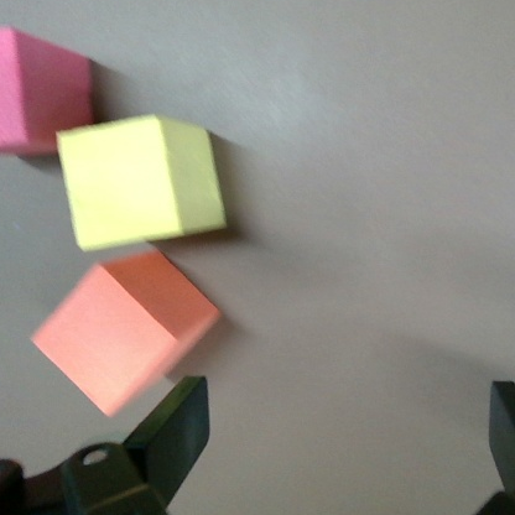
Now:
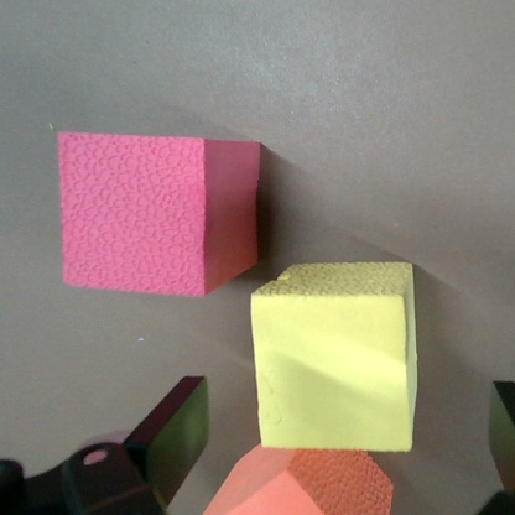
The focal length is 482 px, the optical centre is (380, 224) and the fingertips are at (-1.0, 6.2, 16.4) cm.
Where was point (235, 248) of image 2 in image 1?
[64, 123]
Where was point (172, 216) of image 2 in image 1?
out of view
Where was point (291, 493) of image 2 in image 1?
[105, 281]
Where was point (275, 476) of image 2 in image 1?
[94, 272]
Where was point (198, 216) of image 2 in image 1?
[14, 82]
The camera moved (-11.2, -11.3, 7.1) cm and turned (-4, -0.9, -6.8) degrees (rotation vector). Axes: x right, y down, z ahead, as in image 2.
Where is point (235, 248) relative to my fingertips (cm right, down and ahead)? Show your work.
Match in image 1: (64, 123)
Lens distortion: small
Corrected for the turn = (64, 123) rotated by (4, 0.9, 6.8) degrees = (85, 52)
Disparity in y = 52 - 248 = -196 px
Pixels from centre = 52 - 224 = -172 px
Depth = (focal length * move down - pixels from centre * move ahead) / disparity = (482 * (-11.3) - (-172) * 7.1) / (-196) = (-5446.6 - (-1221.2)) / (-196) = -4225.4 / (-196) = 21.6 cm
Right of the camera = (x - centre x) * depth / focal length = (235 - 380) * 21.6 / 482 = -6.5 cm
Down from the camera = (y - centre y) * depth / focal length = (248 - 224) * 21.6 / 482 = 1.1 cm
From the fingertips = (right, down, depth) - fingertips = (-6.5, 1.1, 21.6) - (-1.0, 6.2, 16.4) = (-5.5, -5.1, 5.2) cm
Between the fingers? no
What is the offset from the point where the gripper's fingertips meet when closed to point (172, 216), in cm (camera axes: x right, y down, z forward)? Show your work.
Match in image 1: out of view, so can't triangulate
Depth by eye ≈ 18.2 cm
Right of the camera = (x - centre x) * depth / focal length = (172 - 380) * 18.2 / 482 = -7.9 cm
Down from the camera = (y - centre y) * depth / focal length = (216 - 224) * 18.2 / 482 = -0.3 cm
From the fingertips = (right, down, depth) - fingertips = (-7.9, -0.3, 18.2) - (-1.0, 6.2, 16.4) = (-6.9, -6.5, 1.8) cm
Between the fingers? no
